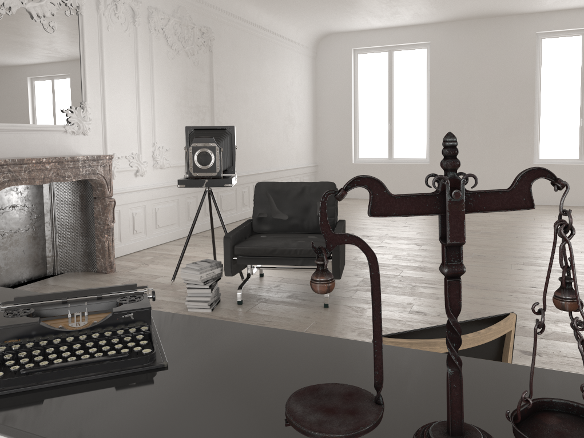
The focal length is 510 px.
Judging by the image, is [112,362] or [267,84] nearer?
[112,362]

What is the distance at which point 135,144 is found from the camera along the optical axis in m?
6.24

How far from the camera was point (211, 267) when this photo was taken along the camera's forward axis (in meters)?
4.16

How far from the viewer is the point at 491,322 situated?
5.64 feet

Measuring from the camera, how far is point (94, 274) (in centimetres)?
534

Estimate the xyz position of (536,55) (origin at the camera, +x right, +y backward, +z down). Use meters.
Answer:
(4.93, -9.99, -3.29)

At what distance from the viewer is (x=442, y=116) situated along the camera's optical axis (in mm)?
10738

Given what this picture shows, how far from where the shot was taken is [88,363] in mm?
1104

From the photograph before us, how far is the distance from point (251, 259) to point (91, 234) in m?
2.14

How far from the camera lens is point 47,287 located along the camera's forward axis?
192 inches

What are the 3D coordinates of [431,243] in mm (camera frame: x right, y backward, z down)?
(1822, -6650, 314)

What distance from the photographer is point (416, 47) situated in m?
10.8

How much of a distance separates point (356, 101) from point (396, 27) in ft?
6.01

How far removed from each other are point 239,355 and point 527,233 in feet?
22.9

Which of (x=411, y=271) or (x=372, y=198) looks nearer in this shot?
(x=372, y=198)

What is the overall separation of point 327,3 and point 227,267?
6.36 meters

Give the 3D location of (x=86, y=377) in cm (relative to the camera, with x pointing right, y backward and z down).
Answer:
(-41, -104, 32)

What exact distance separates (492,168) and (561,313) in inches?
278

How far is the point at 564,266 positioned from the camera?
0.76 m

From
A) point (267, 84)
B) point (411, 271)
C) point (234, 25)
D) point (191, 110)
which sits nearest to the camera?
point (411, 271)

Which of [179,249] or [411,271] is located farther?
[179,249]

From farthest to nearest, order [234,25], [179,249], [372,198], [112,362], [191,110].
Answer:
[234,25], [191,110], [179,249], [112,362], [372,198]

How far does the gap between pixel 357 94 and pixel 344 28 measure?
151 centimetres
